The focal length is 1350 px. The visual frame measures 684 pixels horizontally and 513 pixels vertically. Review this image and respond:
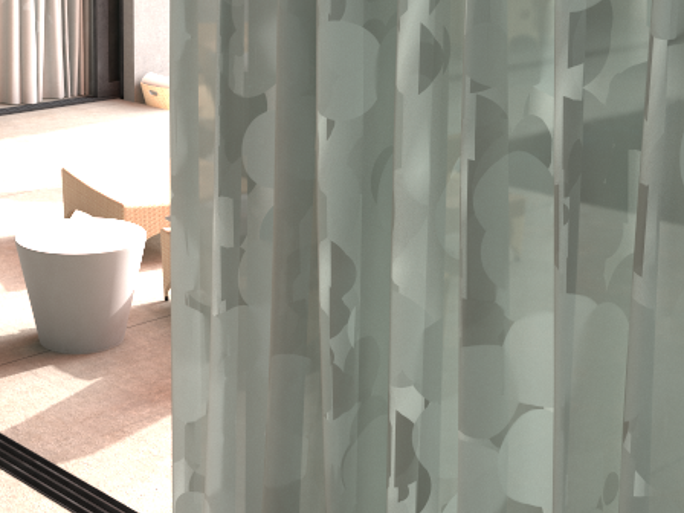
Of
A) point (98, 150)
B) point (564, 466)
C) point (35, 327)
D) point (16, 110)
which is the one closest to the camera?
point (564, 466)

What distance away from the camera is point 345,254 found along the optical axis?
7.70 ft

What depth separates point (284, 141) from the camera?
241cm

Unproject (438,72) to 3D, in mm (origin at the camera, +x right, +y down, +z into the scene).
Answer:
(157, -295, 2171)

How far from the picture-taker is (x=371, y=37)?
2.25 meters

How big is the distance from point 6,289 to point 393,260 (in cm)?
358

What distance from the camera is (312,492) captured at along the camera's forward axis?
2.64m

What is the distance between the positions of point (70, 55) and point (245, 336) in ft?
24.0

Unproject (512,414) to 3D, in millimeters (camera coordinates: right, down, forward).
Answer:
(274, 250, 2273)

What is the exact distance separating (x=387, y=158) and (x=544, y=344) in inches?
15.9

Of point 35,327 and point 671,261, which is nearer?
point 671,261

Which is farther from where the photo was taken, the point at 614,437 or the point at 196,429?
the point at 196,429

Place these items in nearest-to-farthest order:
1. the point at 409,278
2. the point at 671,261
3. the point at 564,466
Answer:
the point at 671,261, the point at 564,466, the point at 409,278

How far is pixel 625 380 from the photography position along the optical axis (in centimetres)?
216

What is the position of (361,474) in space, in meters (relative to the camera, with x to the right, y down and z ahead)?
(0.03, 0.37, 2.47)

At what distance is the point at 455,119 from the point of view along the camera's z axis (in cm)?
222

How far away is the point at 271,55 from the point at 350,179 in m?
0.39

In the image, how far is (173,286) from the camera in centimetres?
273

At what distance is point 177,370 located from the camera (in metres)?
2.78

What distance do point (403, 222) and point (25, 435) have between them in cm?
234

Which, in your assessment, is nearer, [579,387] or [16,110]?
[579,387]

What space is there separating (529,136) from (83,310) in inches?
116

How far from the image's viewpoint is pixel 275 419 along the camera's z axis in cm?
257
